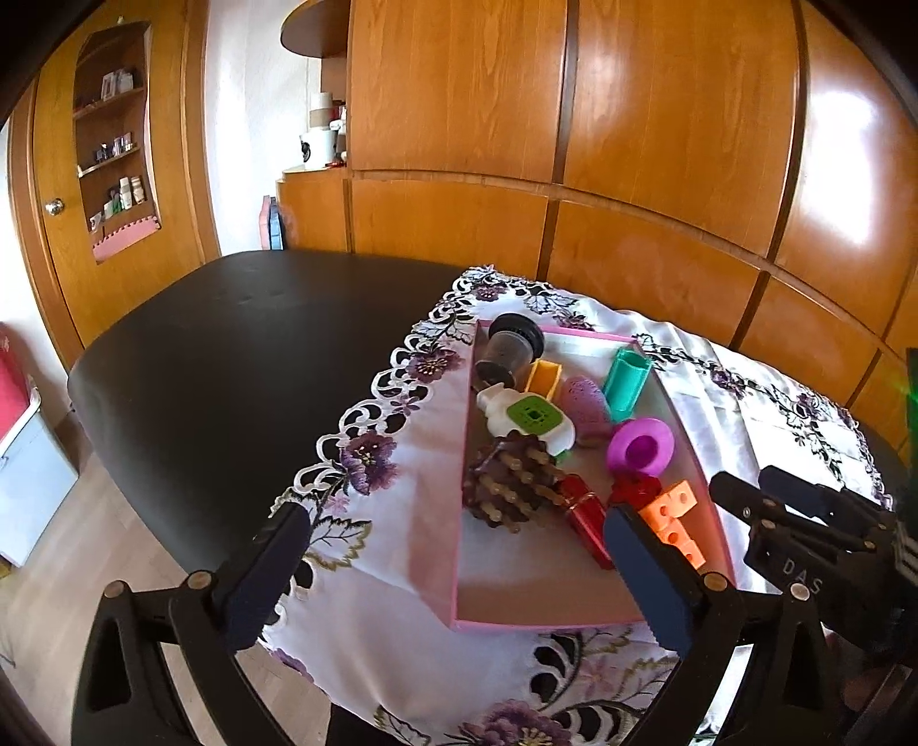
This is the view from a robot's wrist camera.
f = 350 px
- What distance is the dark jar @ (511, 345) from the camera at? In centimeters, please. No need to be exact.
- 31 centimeters.
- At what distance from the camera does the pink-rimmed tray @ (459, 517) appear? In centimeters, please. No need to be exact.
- 21 centimeters.
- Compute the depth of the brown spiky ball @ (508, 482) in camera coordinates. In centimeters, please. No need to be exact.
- 20 centimeters.
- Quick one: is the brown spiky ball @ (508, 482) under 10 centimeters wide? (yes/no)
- Yes.
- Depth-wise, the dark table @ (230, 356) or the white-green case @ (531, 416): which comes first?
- The white-green case.
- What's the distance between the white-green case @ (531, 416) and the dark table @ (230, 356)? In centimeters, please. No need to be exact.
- 36 centimeters.
